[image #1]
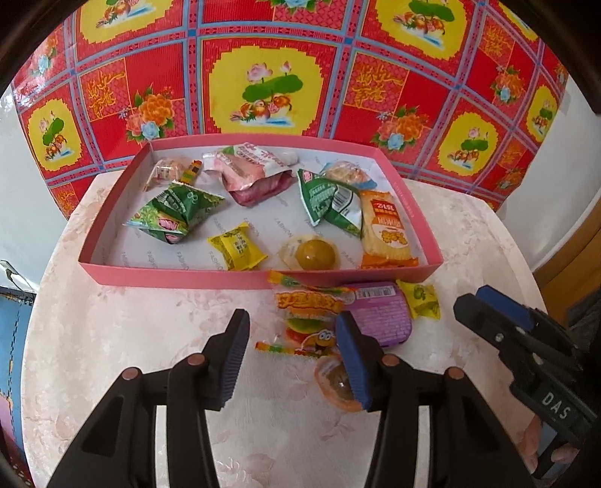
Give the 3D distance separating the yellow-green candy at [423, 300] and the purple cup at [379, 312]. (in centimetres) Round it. Approximately 4 centimetres
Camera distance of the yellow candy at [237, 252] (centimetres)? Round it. Approximately 15 centimetres
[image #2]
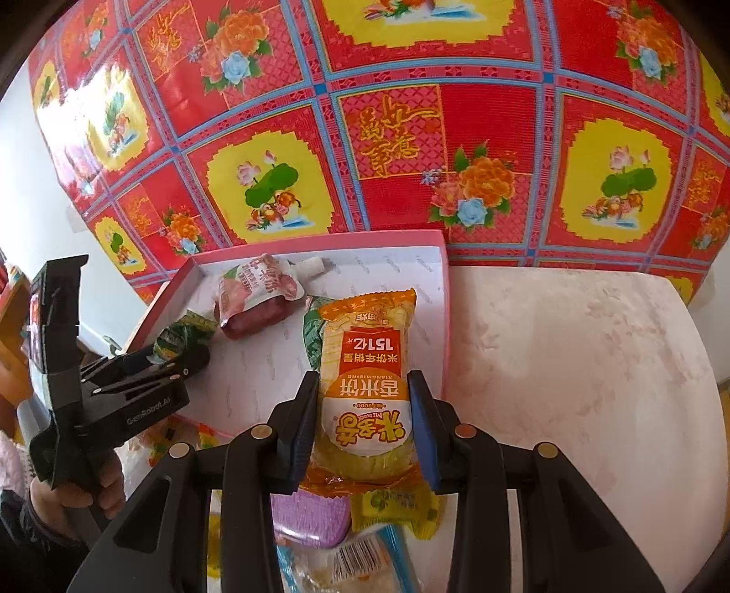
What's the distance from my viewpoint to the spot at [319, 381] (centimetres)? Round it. Approximately 11 centimetres
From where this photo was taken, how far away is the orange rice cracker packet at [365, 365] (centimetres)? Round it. Approximately 11 centimetres
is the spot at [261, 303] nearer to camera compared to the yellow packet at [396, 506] No
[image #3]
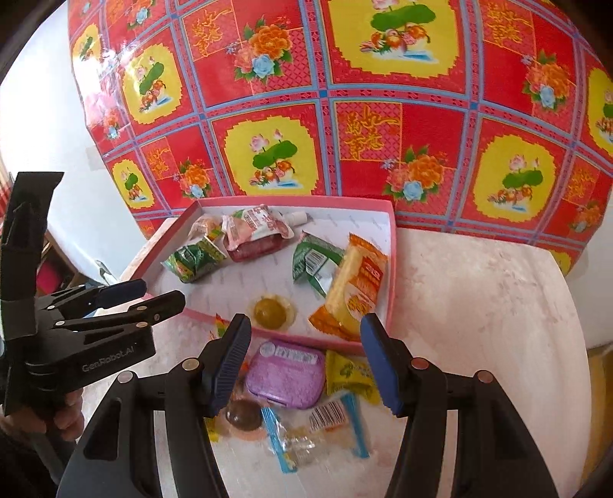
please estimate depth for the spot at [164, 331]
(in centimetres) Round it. Approximately 20 centimetres
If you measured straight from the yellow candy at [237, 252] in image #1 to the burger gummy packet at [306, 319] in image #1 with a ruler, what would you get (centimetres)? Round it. Approximately 6 centimetres
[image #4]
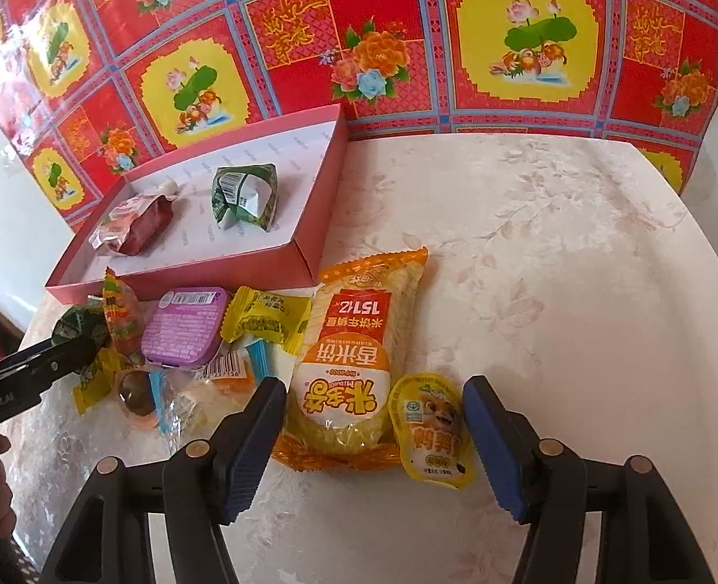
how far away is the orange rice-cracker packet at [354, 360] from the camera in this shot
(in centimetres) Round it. Approximately 12 centimetres
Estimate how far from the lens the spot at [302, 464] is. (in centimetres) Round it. Approximately 11 centimetres
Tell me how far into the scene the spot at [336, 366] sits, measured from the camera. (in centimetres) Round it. Approximately 12 centimetres
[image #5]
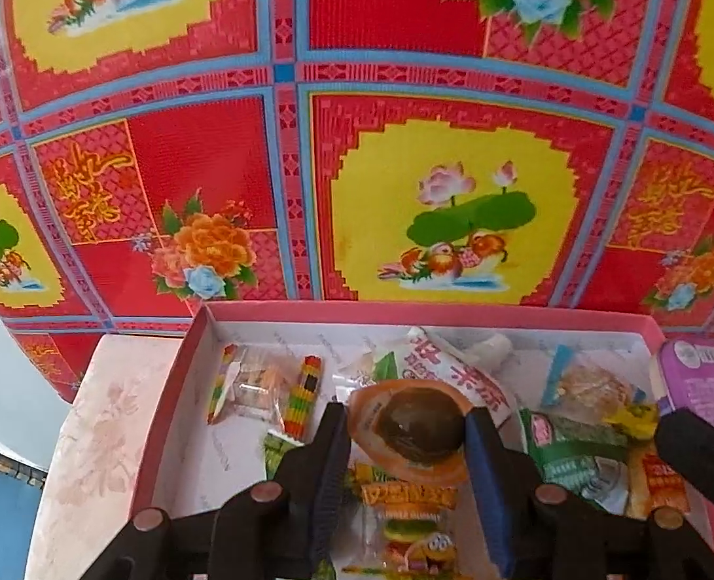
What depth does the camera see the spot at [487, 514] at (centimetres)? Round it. Approximately 8 centimetres
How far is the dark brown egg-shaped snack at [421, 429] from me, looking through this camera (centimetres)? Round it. Approximately 11 centimetres
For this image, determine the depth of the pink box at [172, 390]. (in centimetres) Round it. Approximately 18 centimetres
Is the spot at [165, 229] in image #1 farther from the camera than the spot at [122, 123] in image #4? No
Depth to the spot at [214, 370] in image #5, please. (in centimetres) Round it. Approximately 22 centimetres
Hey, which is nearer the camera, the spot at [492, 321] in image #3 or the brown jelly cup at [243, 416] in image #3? The brown jelly cup at [243, 416] in image #3
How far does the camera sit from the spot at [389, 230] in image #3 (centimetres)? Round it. Approximately 25 centimetres
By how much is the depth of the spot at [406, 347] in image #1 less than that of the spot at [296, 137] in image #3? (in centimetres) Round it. 8 centimetres
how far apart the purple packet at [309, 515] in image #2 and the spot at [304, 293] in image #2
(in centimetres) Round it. Approximately 17 centimetres
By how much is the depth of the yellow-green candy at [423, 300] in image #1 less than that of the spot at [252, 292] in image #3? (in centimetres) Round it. 8 centimetres
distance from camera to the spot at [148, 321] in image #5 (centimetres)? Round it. Approximately 23 centimetres
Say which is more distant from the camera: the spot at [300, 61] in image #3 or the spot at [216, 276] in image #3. The spot at [216, 276] in image #3
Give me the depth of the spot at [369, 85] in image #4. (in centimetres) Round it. Approximately 23 centimetres
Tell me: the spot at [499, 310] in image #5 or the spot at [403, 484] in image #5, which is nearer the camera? The spot at [403, 484] in image #5
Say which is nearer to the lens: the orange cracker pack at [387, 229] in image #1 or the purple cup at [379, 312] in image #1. The purple cup
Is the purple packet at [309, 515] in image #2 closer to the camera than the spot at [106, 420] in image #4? Yes
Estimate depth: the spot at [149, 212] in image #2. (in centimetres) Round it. Approximately 23 centimetres
